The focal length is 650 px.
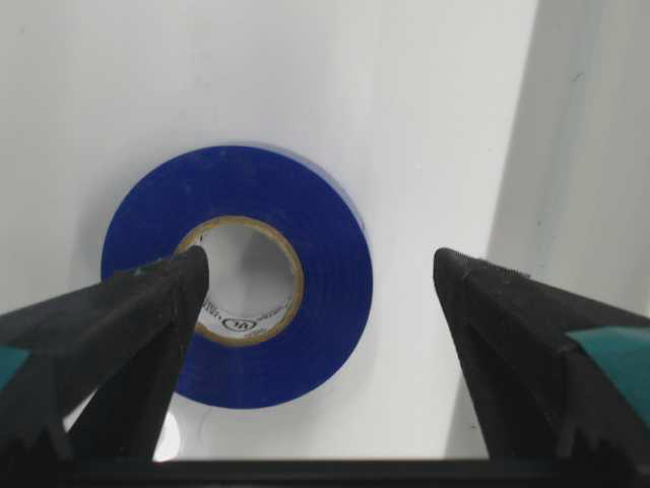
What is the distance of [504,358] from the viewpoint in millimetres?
117

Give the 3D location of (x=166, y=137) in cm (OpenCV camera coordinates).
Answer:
(-4.5, -3.1, 19.5)

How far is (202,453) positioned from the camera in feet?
0.696

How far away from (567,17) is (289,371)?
12.8 centimetres

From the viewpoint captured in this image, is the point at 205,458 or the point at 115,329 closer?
the point at 115,329

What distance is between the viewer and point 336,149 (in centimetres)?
19.2

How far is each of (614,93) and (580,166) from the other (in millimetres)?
22

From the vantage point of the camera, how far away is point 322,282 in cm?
17.8

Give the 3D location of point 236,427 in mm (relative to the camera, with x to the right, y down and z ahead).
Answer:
(-25, 61, 210)

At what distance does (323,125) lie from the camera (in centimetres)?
19.1

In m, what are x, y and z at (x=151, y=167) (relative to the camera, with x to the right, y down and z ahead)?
(-0.050, -0.022, 0.197)

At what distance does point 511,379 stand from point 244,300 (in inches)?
3.31

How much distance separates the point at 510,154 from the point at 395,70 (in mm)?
42

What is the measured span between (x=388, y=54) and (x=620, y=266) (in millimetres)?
86

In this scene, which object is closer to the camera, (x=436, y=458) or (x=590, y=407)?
(x=590, y=407)

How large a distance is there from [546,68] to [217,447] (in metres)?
0.155

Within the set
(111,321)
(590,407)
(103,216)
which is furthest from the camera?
(103,216)

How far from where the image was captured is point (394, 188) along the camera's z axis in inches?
7.61

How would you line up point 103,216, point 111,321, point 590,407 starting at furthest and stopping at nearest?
point 103,216
point 111,321
point 590,407

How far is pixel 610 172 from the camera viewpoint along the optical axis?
0.562 ft

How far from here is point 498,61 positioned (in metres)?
0.186

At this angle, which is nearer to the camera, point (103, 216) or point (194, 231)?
point (194, 231)

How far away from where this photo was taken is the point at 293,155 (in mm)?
182
